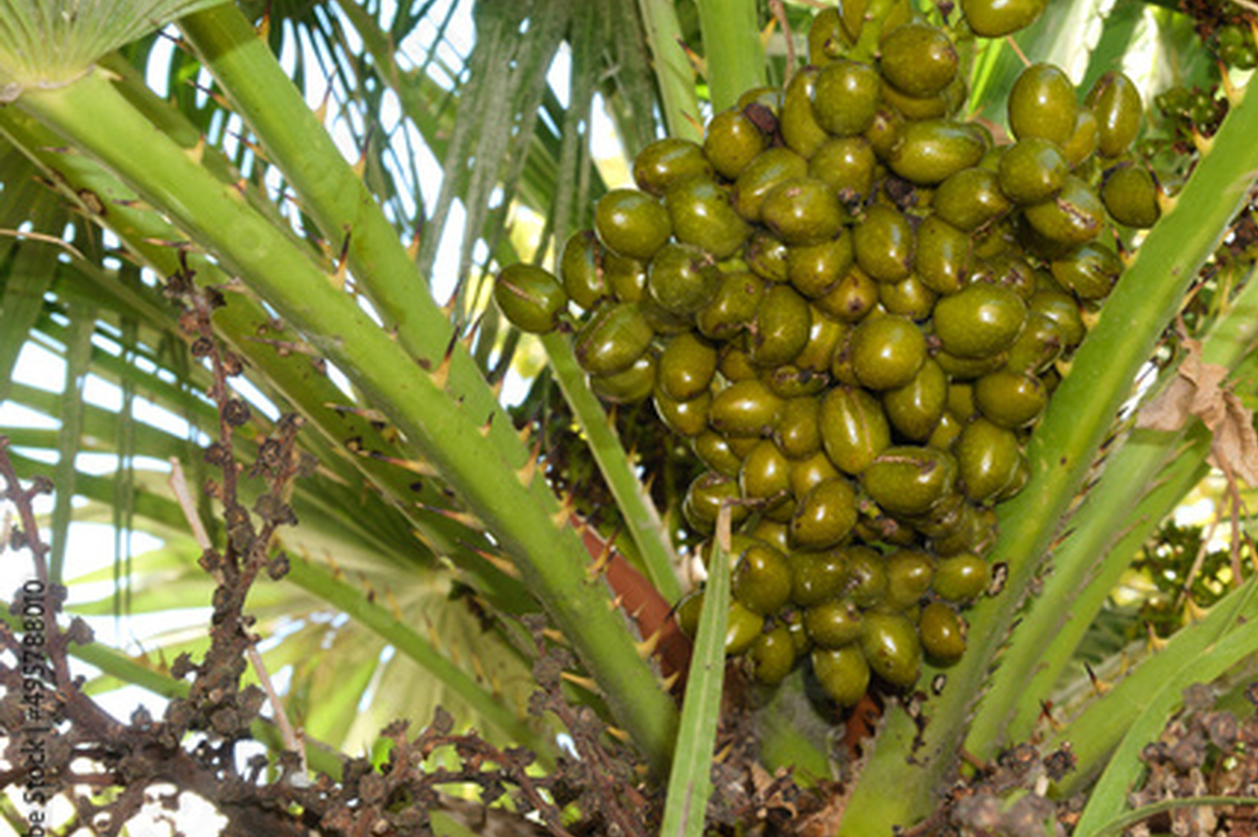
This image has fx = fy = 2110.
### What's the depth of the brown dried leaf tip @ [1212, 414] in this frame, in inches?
18.7

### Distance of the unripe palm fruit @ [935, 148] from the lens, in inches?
17.2

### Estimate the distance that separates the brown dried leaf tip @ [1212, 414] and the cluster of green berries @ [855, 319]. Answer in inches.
3.5

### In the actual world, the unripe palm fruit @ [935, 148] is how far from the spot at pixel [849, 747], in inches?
6.4

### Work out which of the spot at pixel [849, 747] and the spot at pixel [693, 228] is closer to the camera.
spot at pixel [693, 228]

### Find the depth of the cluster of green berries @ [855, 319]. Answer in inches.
17.7

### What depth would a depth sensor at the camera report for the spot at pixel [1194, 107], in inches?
22.5

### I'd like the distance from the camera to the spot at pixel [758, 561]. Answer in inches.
17.8

